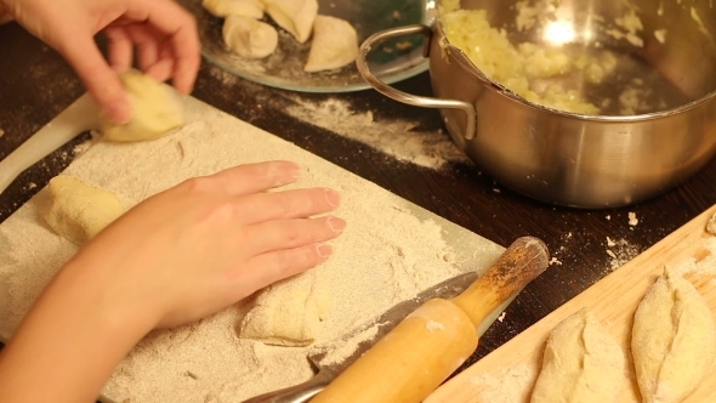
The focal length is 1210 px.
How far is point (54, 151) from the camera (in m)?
0.836
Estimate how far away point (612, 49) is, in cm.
88.9
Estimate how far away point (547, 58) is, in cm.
87.4
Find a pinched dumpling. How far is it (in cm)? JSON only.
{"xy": [331, 44], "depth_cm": 89.6}
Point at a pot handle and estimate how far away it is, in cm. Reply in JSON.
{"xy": [405, 95], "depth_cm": 75.6}
